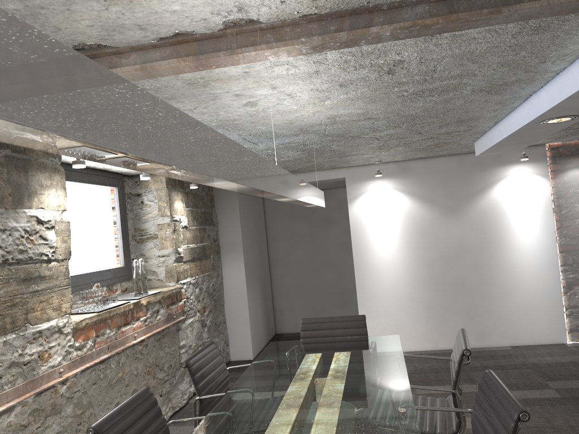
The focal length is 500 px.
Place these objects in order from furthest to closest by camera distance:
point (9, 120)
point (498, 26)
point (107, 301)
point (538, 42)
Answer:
point (107, 301), point (538, 42), point (498, 26), point (9, 120)

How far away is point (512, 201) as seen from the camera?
17.9ft

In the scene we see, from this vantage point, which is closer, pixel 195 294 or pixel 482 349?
pixel 195 294

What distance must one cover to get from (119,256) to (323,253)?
11.1 feet

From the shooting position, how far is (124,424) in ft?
6.63

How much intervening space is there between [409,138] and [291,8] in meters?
2.83

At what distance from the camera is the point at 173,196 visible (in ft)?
15.7

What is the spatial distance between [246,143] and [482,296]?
3366mm

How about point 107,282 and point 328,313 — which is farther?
point 328,313

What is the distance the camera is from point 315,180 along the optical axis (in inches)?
230

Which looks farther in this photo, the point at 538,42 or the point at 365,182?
the point at 365,182

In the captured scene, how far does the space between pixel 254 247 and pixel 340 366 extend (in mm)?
3861

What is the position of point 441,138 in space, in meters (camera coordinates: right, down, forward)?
(1.32, -0.68, 4.33)

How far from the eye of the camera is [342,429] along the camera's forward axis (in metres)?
1.93

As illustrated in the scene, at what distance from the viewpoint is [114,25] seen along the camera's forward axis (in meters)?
1.49

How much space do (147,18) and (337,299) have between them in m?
6.04

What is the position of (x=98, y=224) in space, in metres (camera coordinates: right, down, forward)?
(-1.59, 0.06, 4.17)

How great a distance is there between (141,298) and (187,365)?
1373 millimetres

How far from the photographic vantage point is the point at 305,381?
8.46ft

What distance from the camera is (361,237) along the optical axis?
226 inches

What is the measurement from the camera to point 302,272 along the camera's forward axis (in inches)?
285

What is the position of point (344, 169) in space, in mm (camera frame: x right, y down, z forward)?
(629, -551, 5780)

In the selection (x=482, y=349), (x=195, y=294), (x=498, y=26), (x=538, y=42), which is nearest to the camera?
(x=498, y=26)
